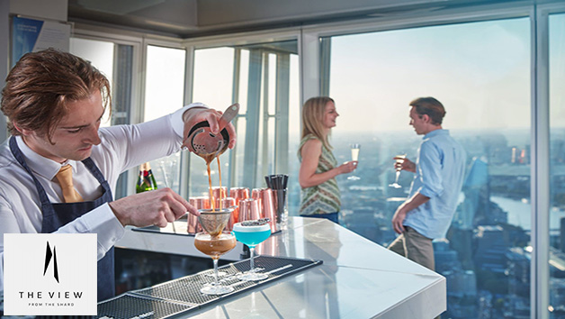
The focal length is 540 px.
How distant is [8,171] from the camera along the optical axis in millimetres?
1697

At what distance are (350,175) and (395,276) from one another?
9.24 ft

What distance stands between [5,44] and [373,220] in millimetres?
3209

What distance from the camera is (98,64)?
507cm

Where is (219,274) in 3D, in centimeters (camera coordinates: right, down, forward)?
(-23, 41, 193)

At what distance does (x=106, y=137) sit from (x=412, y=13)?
10.3 feet

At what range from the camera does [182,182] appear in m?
5.65

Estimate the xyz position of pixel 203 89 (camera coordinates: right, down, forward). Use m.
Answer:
(-0.80, -0.71, 5.53)

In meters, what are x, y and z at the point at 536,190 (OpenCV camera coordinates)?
(1.91, 0.23, 4.08)

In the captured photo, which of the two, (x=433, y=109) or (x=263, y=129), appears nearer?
(x=433, y=109)

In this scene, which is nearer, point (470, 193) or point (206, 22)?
point (470, 193)

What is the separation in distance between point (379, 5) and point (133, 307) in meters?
3.63

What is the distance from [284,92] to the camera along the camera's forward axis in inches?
200

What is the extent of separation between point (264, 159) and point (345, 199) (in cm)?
92

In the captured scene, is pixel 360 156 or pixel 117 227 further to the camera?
pixel 360 156

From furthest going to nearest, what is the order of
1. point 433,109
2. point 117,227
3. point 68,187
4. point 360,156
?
point 360,156, point 433,109, point 68,187, point 117,227

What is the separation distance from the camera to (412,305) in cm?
170

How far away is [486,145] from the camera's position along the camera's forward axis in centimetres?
425

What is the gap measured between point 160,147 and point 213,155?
0.36 m

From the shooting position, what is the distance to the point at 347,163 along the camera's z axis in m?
3.99

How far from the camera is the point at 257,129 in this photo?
5234 millimetres

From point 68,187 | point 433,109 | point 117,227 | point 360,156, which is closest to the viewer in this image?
point 117,227

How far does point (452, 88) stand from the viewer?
4.33 meters
